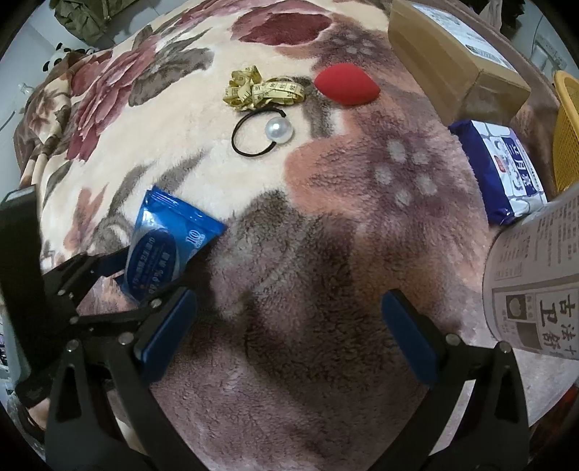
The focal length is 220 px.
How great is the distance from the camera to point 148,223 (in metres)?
0.15

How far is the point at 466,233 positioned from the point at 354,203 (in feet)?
0.30

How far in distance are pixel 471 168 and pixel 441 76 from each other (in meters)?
0.09

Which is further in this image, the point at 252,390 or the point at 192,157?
the point at 192,157

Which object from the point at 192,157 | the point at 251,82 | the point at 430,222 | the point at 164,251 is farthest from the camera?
the point at 192,157

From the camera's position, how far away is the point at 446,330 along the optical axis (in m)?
0.11

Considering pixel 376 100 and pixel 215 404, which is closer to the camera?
pixel 215 404

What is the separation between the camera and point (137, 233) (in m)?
0.15

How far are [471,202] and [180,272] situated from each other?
0.769 feet

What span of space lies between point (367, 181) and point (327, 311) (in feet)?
0.31

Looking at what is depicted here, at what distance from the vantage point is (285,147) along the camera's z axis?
17.6 centimetres

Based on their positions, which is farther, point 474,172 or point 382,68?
point 382,68

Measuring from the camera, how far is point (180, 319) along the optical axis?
0.09 meters

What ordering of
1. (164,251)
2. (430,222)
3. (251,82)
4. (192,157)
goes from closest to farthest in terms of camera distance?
(430,222) < (164,251) < (251,82) < (192,157)

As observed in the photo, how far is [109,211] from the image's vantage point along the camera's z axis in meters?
0.21

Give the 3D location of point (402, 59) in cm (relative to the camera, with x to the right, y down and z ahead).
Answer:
(13.7, -21.0, 17.8)

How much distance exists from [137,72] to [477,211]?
0.69 meters

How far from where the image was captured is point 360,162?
0.15 meters

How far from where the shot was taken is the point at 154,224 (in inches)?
5.99

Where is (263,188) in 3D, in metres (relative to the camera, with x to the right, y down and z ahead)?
(-0.021, -0.037, 0.174)

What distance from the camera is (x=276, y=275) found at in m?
0.16

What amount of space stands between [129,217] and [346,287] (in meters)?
0.23

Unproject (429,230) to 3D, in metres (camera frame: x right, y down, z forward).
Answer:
(0.096, -0.003, 0.131)
